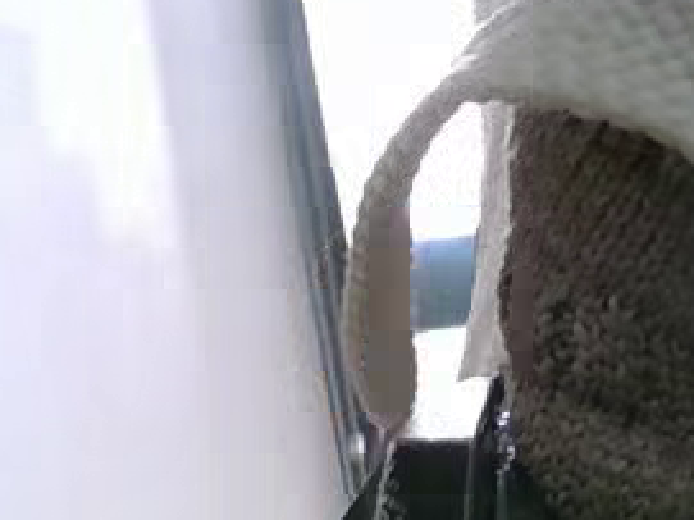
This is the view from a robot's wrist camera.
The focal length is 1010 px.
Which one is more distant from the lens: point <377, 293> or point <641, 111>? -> point <377, 293>
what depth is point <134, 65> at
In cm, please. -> 59.7 cm
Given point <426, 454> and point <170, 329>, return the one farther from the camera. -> point <170, 329>
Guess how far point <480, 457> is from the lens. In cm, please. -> 7.5 cm
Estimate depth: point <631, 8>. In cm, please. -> 7.1 cm
